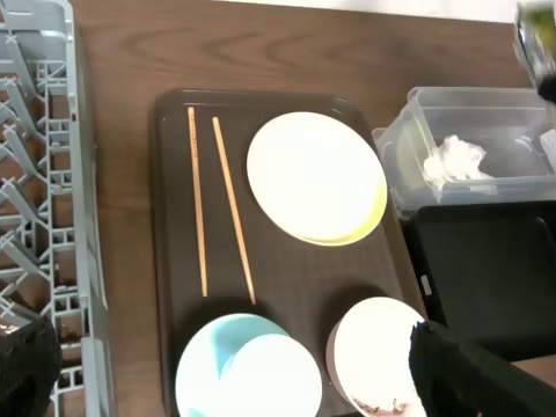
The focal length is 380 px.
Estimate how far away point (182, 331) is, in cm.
38.0
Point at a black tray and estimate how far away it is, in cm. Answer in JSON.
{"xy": [313, 279], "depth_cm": 43.0}
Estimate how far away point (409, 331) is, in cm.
39.6
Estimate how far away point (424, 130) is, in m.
0.426
